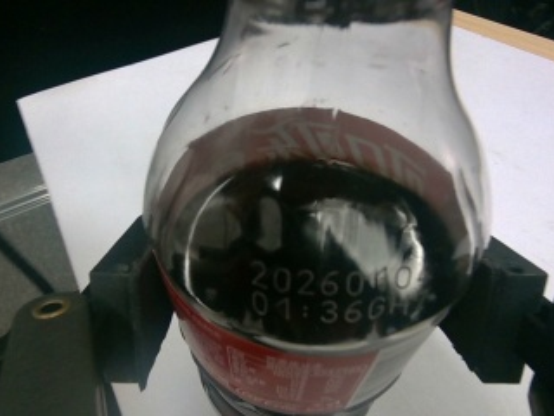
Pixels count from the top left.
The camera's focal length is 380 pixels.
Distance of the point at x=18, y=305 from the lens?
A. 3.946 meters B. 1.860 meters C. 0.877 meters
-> C
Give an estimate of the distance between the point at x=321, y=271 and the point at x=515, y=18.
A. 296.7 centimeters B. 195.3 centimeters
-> B
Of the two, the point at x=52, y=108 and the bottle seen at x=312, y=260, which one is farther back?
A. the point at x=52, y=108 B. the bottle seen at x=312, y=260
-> A
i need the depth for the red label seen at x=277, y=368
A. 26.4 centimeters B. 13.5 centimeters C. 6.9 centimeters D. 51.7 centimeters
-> C
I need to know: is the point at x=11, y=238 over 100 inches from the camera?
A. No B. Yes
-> A
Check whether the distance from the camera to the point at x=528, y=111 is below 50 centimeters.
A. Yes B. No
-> A
